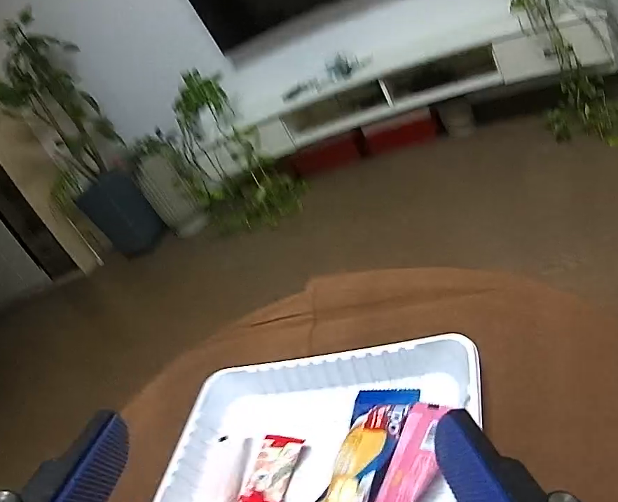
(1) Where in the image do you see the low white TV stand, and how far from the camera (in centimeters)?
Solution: (420, 92), 192.8 centimeters
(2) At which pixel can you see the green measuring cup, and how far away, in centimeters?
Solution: green measuring cup not visible
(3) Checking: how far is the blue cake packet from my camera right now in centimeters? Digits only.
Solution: 28.1
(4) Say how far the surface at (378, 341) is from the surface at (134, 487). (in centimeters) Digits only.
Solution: 32.3
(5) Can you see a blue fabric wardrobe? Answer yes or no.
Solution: no
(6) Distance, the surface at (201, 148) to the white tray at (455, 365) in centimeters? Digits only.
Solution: 222.7
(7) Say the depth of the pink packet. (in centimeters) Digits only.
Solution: 26.4
